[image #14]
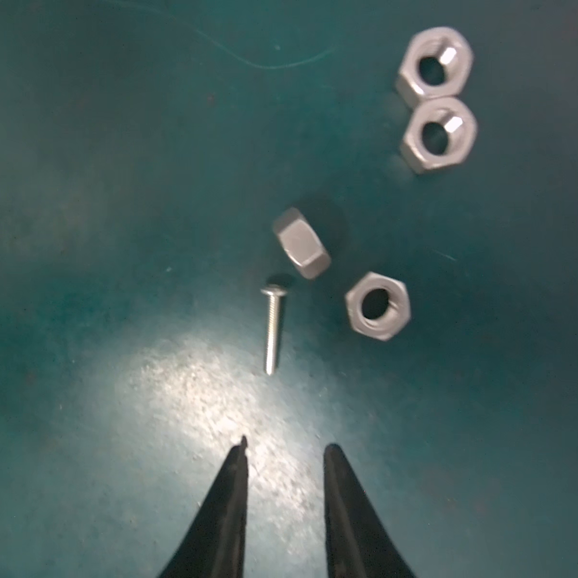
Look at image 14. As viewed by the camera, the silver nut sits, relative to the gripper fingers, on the right.
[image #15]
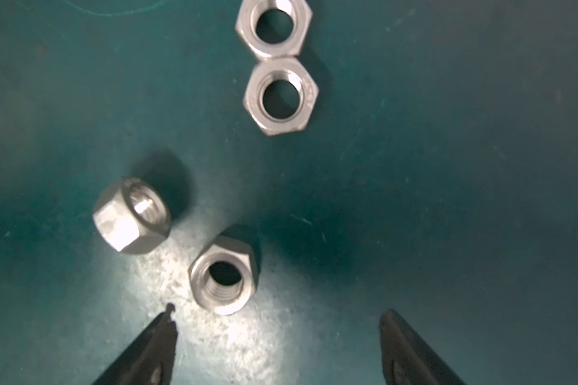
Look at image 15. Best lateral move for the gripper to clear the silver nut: right.
